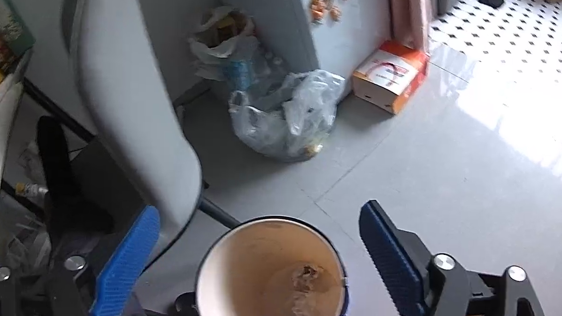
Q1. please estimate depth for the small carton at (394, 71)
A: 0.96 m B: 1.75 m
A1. A

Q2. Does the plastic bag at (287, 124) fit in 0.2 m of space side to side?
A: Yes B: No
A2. B

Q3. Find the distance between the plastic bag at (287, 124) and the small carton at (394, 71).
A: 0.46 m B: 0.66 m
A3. A

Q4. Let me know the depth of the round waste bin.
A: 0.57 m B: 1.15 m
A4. A

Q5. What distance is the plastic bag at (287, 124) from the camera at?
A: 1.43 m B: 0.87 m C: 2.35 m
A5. B

